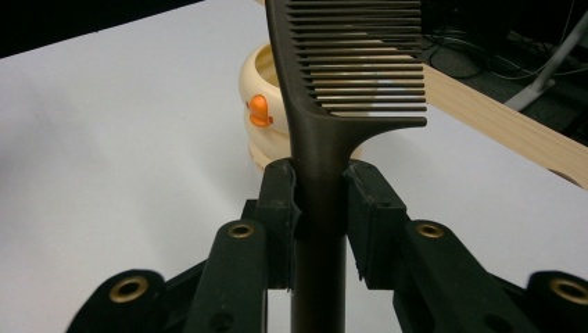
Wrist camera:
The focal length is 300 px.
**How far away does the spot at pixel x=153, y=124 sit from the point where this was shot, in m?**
0.319 metres, roughly.

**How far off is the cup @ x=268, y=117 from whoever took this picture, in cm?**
Roughly 19.8 centimetres.

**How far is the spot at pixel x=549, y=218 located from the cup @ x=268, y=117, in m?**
My estimate is 0.242 metres.

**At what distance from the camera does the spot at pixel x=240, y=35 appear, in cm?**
About 44.0 centimetres from the camera.

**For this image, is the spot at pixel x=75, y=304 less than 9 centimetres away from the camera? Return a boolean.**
false

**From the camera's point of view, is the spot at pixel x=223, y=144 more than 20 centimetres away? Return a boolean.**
true

